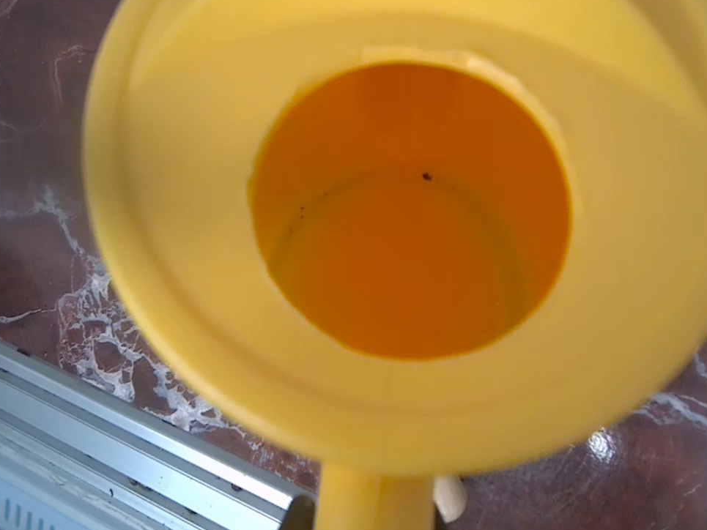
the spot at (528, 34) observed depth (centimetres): 6.7
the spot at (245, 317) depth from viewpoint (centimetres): 6.1
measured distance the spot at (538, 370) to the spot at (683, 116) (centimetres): 3.7
